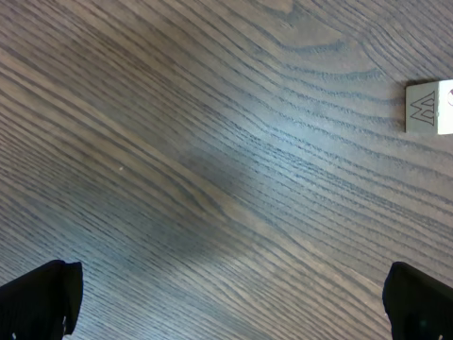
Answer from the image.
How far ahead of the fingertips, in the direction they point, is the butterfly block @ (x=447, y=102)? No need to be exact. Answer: Around 10 centimetres to go.
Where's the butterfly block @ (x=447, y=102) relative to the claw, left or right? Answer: Pretty sure it's right.
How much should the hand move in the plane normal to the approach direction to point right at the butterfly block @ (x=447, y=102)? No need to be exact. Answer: It's 13 centimetres right and 3 centimetres up in the gripper's frame.
